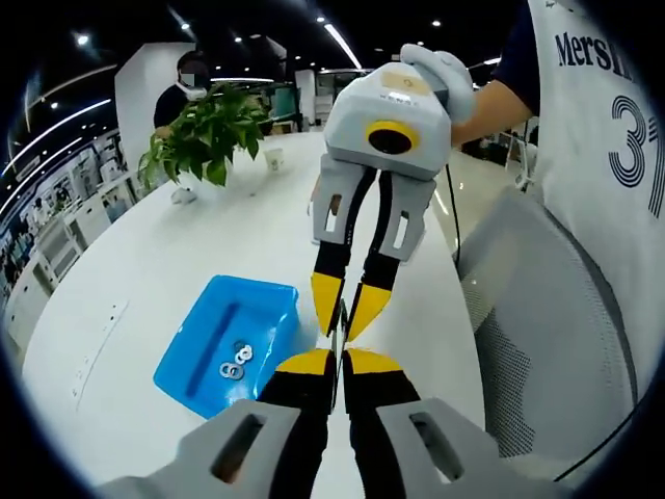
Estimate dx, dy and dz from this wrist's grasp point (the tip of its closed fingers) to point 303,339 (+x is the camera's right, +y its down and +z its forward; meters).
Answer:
(-0.042, 0.048, 0.128)

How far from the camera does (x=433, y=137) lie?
90 millimetres

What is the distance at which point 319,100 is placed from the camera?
16.580ft

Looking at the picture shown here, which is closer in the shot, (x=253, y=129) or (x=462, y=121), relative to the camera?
(x=462, y=121)

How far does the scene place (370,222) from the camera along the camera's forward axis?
17.30 inches

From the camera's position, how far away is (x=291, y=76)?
153.0 centimetres

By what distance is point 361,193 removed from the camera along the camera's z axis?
15.3cm

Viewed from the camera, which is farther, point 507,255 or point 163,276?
point 163,276

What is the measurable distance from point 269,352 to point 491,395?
0.962ft

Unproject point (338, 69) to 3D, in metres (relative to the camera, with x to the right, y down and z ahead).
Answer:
(0.062, -4.962, 4.486)

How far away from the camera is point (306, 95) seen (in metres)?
4.949

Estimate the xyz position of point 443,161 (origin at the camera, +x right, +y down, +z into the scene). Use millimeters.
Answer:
(62, -51, 109)

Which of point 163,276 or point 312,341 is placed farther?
point 163,276

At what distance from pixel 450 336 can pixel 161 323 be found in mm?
414

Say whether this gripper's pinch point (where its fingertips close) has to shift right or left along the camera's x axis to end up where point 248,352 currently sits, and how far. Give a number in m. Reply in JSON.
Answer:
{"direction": "left", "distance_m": 0.105}

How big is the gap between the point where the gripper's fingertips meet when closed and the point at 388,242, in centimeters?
7.6

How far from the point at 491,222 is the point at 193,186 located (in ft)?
2.543

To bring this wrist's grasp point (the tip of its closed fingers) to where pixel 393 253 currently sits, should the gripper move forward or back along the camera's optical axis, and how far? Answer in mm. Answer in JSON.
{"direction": "forward", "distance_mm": 27}

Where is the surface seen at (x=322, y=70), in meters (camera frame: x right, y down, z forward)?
(-0.366, -4.950, 4.511)

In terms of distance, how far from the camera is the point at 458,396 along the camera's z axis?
16.9cm

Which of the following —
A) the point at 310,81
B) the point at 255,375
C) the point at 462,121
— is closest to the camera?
the point at 462,121

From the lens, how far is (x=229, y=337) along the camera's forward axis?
0.239m

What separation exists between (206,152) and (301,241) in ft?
1.139

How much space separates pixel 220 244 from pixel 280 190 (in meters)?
0.258

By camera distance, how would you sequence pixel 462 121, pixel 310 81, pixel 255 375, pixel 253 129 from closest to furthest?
pixel 462 121, pixel 255 375, pixel 253 129, pixel 310 81

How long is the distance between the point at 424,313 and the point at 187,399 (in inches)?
12.02

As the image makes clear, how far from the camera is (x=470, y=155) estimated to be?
415.7cm
